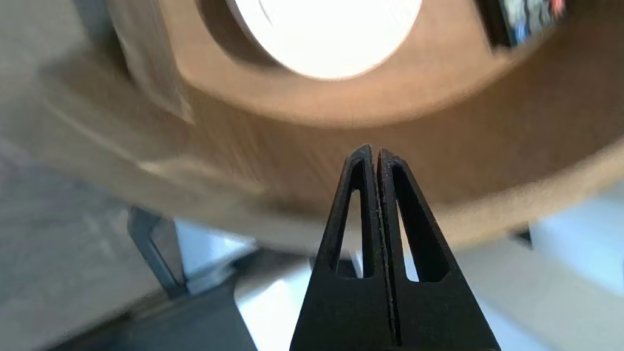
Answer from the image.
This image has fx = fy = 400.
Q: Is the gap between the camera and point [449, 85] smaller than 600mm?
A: Yes
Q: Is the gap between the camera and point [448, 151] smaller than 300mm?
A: Yes
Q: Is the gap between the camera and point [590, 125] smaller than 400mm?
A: Yes
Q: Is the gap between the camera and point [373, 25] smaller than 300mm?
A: Yes
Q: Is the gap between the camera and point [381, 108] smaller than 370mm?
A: Yes
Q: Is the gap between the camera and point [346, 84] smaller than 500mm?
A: Yes
